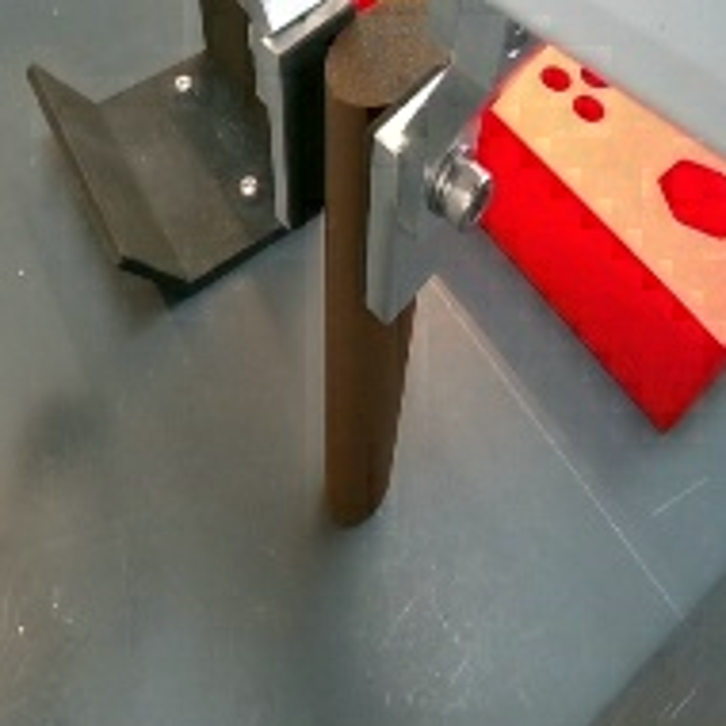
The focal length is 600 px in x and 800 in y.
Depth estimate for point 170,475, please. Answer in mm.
245
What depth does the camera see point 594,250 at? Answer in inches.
10.2
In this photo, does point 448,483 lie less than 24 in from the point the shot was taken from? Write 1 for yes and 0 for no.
1
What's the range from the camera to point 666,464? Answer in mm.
263
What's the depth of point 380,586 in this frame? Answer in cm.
23.2
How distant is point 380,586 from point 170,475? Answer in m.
0.093
